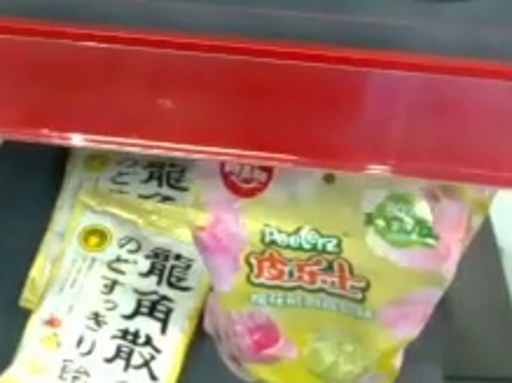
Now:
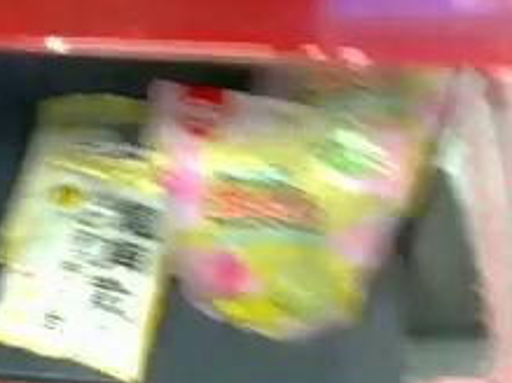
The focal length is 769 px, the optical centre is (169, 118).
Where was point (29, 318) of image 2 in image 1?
[49, 371]
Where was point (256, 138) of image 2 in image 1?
[301, 202]
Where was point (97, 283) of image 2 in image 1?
[122, 336]
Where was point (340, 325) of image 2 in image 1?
out of view
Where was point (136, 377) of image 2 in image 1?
out of view
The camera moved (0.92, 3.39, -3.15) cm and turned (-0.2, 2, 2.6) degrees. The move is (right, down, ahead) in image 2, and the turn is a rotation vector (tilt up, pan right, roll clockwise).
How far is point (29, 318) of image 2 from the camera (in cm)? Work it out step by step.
Match in image 1: (49, 371)
Lens distortion: small
Without the rotation = (49, 371) rotated by (0.2, -2, -2.6) degrees = (33, 375)
Parallax in y = 375 - 318 = 57 px
Pixels from centre = 375 - 118 = 257 px
Depth = (focal length * move down - pixels from centre * move ahead) / parallax = (769 * 3.39 - 257 * (-3.15)) / 57 = (2606.91 - (-809.55)) / 57 = 3416.46 / 57 = 59.9 cm
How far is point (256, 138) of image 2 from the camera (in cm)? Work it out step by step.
Match in image 1: (301, 202)
Lens distortion: small
Without the rotation = (301, 202) rotated by (0.2, -2, -2.6) degrees = (277, 193)
Parallax in y = 193 - 138 = 55 px
Pixels from centre = 193 - 118 = 75 px
Depth = (focal length * move down - pixels from centre * move ahead) / parallax = (769 * 3.39 - 75 * (-3.15)) / 55 = (2606.91 - (-236.25)) / 55 = 2843.16 / 55 = 51.7 cm
